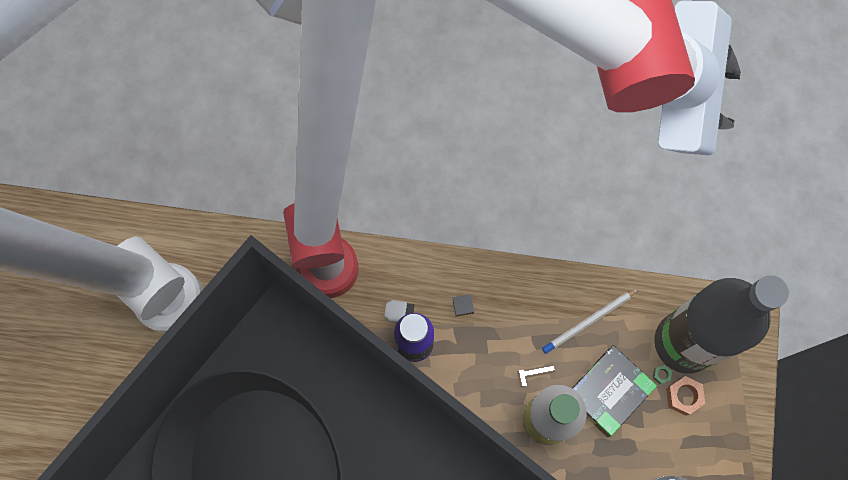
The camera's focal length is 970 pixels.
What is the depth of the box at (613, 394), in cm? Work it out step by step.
Actual size ~ 6.9 cm
Opposite edges: (588, 370), (632, 411)
Apparent size = sqrt((632 - 588)**2 + (411 - 370)**2) = 60 px
Distance = focal length * actual size / apparent size = 970 * 6.9 / 60 = 111.5 cm
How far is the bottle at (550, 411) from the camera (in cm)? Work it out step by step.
Actual size ~ 5.7 cm
Opposite edges: (535, 396), (574, 435)
Apparent size = sqrt((574 - 535)**2 + (435 - 396)**2) = 55 px
Distance = focal length * actual size / apparent size = 970 * 5.7 / 55 = 100.5 cm
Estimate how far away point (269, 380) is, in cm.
105.9
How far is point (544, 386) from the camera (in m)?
1.156
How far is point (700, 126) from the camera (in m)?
0.725
